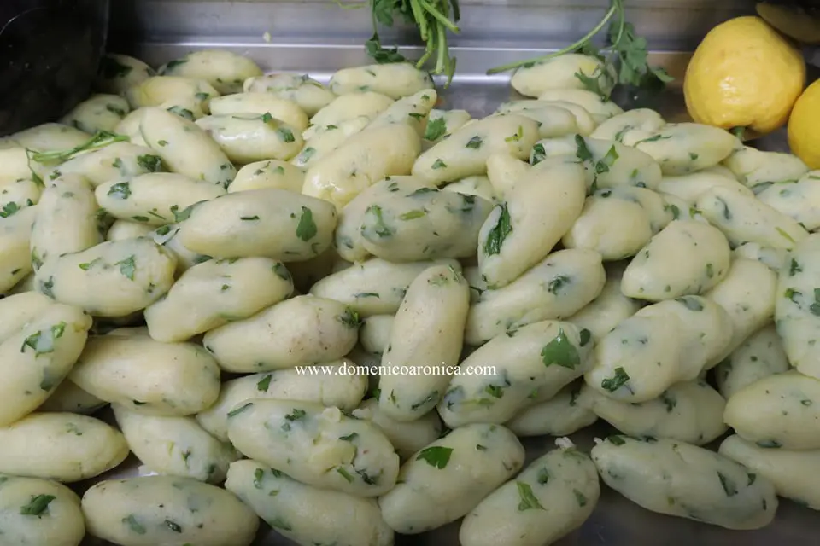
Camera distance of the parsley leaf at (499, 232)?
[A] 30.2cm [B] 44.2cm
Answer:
B
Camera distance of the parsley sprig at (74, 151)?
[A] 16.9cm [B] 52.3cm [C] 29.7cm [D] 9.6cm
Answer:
B
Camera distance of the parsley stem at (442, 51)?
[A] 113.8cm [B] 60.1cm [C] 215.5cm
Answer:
B
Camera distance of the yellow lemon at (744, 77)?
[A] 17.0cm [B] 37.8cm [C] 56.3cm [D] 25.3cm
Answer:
C
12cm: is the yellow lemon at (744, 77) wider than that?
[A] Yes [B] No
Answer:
B
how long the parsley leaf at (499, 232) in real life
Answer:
2.4cm
